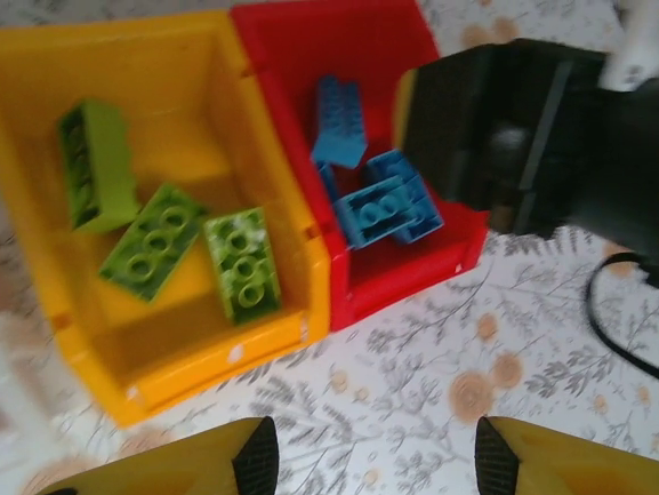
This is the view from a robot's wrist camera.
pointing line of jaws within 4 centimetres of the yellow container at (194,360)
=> no
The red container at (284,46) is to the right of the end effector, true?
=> no
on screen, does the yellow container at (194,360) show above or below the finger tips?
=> above
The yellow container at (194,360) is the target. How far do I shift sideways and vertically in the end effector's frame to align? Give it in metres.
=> 0.090 metres to the left, 0.065 metres down
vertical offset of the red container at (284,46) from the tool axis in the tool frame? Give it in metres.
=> 0.079 metres up
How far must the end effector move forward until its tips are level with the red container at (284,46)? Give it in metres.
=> around 0.222 metres
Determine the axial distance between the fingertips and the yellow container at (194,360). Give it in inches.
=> around 4.5 inches
